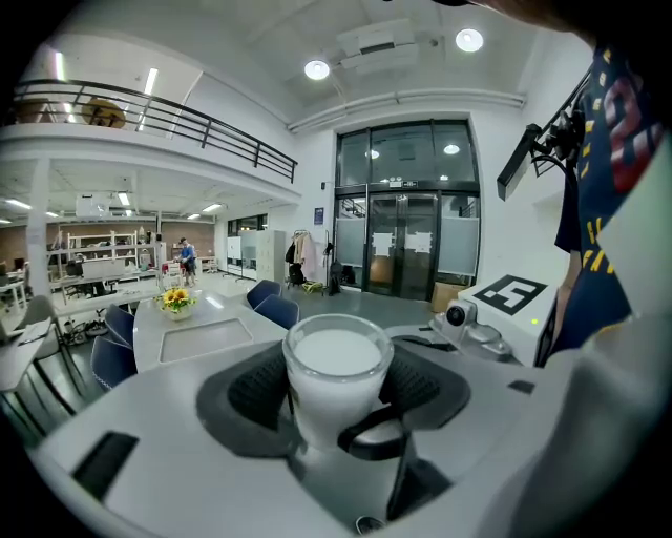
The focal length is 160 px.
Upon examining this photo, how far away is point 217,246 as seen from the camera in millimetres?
6283

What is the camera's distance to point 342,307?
3099 mm

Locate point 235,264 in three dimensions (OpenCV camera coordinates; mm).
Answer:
(-4068, -46, 5847)

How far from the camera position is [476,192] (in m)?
2.636

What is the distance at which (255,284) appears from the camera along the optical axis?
4884 mm

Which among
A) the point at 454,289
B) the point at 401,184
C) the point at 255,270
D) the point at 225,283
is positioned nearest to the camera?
the point at 454,289

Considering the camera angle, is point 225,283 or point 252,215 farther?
point 252,215

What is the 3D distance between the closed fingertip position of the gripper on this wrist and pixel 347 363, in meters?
0.039

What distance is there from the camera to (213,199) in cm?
389.8

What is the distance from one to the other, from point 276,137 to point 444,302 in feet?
19.085

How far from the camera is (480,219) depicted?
2674 millimetres

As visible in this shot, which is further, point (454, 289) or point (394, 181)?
point (394, 181)

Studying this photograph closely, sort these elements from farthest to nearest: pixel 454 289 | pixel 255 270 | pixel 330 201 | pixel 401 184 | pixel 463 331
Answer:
pixel 255 270 → pixel 330 201 → pixel 401 184 → pixel 454 289 → pixel 463 331

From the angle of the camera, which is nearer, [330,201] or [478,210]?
[478,210]

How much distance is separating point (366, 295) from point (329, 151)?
4.026 meters

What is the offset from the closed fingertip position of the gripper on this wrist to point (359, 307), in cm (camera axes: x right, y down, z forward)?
(48.2, 79.8, 301.8)

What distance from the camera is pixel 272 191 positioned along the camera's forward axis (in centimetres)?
357.9

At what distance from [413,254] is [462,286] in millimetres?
1305

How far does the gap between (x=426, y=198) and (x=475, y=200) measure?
1.138 metres

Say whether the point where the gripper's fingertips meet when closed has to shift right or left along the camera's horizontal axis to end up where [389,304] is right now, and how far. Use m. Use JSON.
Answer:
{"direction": "right", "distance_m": 1.154}

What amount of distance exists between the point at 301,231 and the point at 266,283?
287.8 cm

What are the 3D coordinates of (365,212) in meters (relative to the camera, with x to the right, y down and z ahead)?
(0.766, -1.327, 3.833)

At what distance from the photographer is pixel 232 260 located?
19.405 ft

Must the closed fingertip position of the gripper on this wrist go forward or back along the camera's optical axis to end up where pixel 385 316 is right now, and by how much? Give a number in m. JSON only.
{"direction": "forward", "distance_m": 2.597}

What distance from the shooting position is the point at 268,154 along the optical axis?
11.161 ft

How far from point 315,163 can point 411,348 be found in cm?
501.6

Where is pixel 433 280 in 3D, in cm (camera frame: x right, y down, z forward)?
(223.0, 33.4, 327.6)
